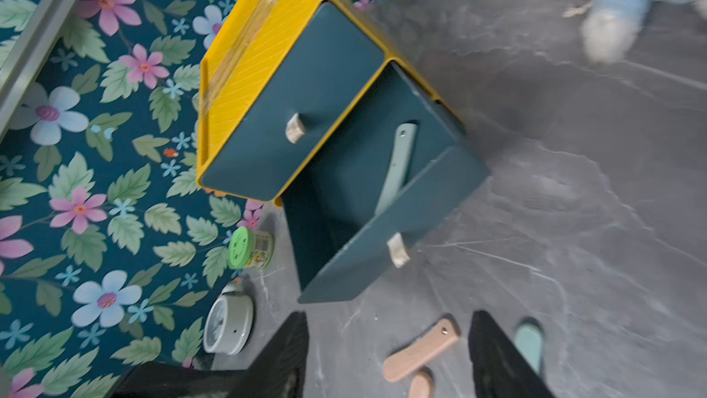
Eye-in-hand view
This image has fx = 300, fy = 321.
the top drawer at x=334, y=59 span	6.9in
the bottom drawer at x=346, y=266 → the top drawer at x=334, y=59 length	6.1in
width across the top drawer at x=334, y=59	2.7in
